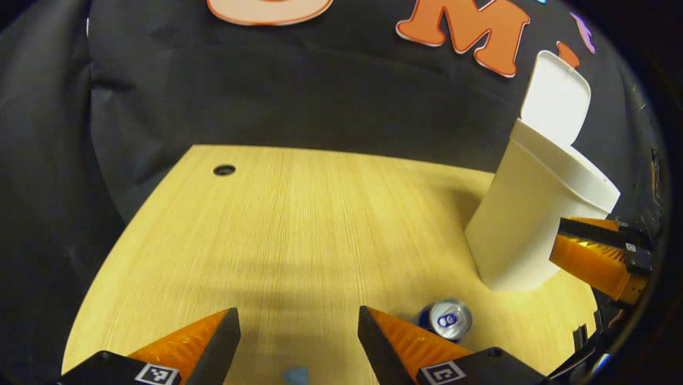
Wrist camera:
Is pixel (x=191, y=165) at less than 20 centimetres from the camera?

nope

